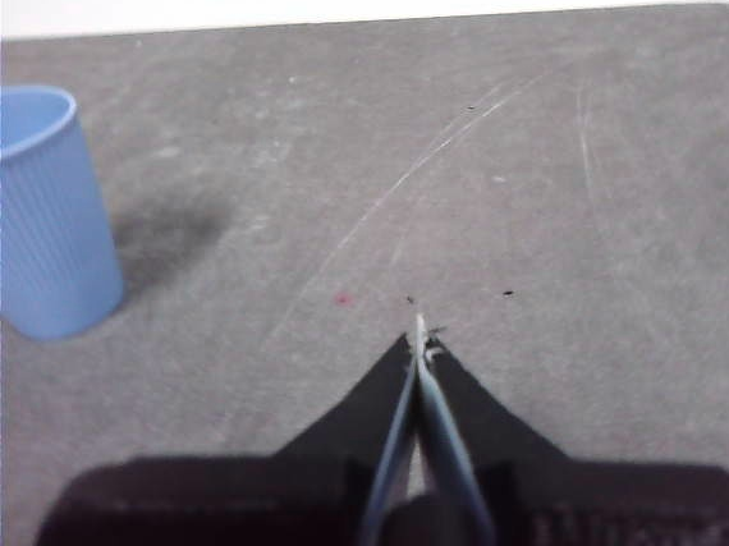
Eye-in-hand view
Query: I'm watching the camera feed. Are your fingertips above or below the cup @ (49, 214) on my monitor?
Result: below
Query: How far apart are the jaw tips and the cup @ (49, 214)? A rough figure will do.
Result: 21 centimetres
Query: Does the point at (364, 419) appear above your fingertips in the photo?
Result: no
